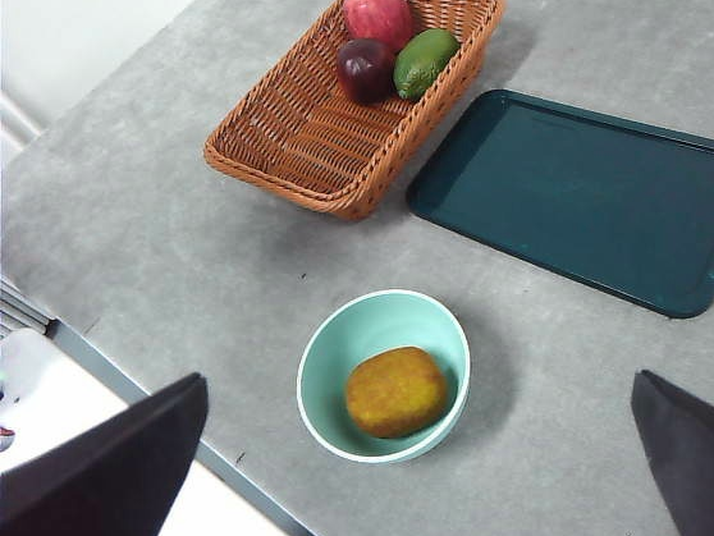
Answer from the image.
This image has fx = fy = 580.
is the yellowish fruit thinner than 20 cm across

yes

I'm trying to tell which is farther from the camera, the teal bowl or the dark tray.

It's the dark tray.

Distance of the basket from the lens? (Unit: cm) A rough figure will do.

I'd estimate 60 cm.

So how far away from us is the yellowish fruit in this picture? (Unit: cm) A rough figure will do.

Its depth is about 38 cm.

